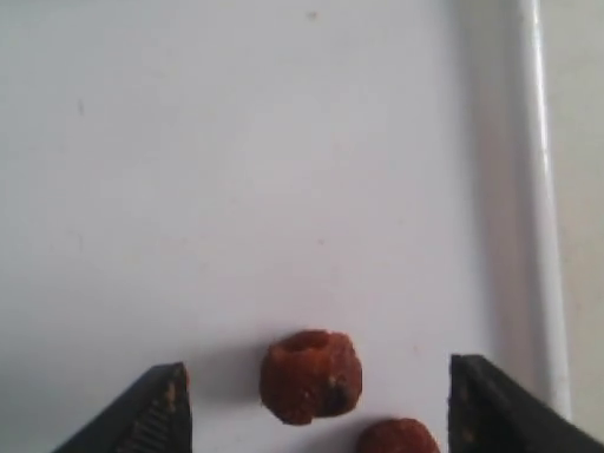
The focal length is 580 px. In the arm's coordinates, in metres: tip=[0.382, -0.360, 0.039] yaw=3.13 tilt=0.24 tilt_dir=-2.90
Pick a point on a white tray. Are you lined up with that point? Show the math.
White tray: pixel (195, 176)
Spot straight below the gripper: (277, 312)
Offset right in the image ≈ -0.020 m
Offset up in the image ≈ 0.039 m
Image right, in the arm's axes = (cos(yaw), sin(yaw)) = (cos(3.13), sin(3.13)) = (-1.000, 0.012)
Image up, in the arm's axes = (-sin(yaw), cos(yaw)) = (-0.012, -1.000)
Move = offset right × image right + offset up × image up = -0.020 × (-1.000, 0.012) + 0.039 × (-0.012, -1.000) = (0.020, -0.039) m
Goal = tip + move = (0.382, -0.360) + (0.020, -0.039) = (0.402, -0.399) m
Length of the move = √(0.020² + (-0.039)²) = 0.044 m
Lined up (within 0.02 m)? 0.044 ≥ 0.02, so no
